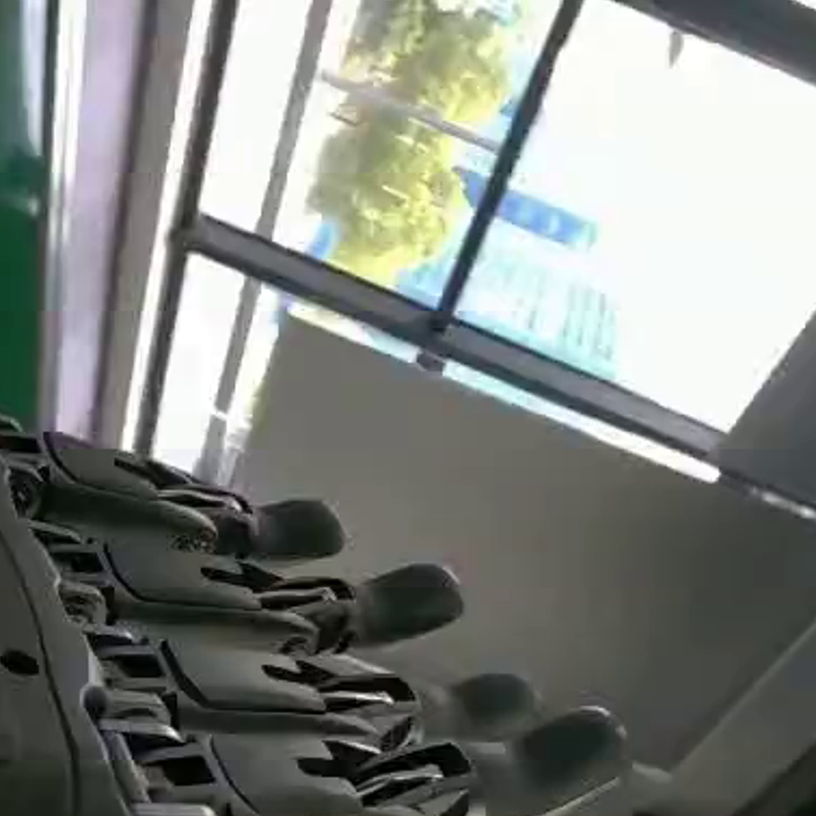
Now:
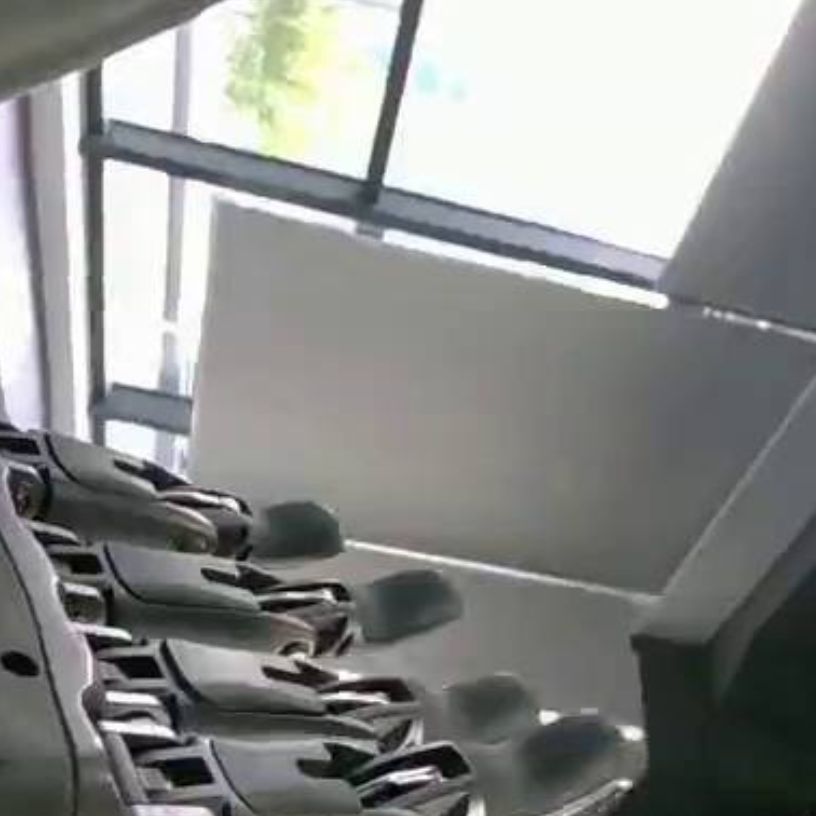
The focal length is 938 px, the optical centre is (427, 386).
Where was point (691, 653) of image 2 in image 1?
out of view
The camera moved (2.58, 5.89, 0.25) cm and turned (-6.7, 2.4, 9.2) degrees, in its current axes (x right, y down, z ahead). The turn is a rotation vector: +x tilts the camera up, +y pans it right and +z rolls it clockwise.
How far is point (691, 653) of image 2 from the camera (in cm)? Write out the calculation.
In image 1: out of view, so can't triangulate
Depth by eye ≈ 350.7 cm
